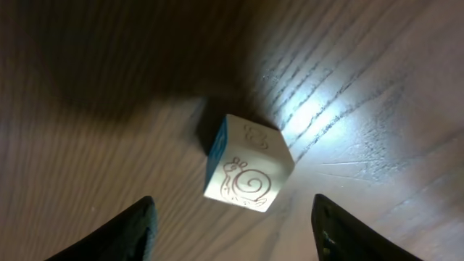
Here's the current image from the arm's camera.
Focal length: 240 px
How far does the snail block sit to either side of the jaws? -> 0.3 in to the right.
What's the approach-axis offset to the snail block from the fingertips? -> 0.3 in.
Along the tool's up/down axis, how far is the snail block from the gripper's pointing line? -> 0.8 in up.
